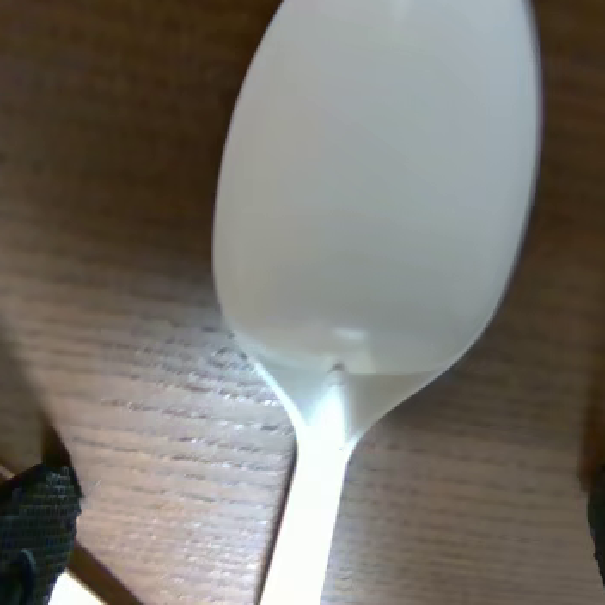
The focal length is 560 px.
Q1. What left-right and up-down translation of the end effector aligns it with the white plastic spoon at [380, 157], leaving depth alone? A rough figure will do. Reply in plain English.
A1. Correction is 0 in to the right and 2 in up.

